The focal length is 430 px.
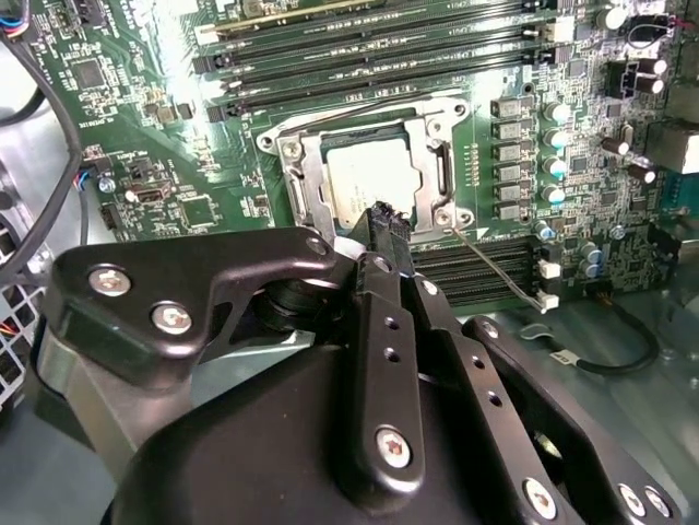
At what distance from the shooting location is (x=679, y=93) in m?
0.193

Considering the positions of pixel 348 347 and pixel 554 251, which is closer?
pixel 348 347

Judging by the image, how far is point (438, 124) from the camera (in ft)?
0.670

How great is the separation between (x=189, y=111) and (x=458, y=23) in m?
0.129

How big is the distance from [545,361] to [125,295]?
0.696 ft

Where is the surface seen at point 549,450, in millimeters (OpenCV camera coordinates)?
(46, 43, 97)

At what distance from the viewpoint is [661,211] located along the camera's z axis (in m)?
0.227

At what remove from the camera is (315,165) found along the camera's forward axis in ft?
0.693

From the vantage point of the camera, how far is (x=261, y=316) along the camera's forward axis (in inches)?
4.26

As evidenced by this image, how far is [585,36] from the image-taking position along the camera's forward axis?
19.0 centimetres

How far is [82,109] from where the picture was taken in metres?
0.207

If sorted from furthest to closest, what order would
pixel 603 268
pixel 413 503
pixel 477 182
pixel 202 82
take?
pixel 603 268 → pixel 477 182 → pixel 202 82 → pixel 413 503

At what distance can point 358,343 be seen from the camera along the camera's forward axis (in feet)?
0.280

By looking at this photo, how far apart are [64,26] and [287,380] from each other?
20.5 centimetres

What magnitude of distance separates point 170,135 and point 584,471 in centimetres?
21.2

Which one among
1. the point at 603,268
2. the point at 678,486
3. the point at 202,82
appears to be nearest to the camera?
the point at 678,486

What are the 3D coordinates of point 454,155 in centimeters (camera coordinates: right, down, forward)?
(5.3, -5.2, 21.5)

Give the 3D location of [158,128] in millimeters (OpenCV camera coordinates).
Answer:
(-93, -65, 211)

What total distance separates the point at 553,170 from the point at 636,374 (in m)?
0.105

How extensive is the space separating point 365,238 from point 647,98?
0.523 ft

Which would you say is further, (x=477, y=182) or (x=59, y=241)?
(x=59, y=241)

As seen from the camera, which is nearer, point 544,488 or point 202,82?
point 544,488

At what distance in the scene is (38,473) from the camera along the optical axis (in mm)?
211
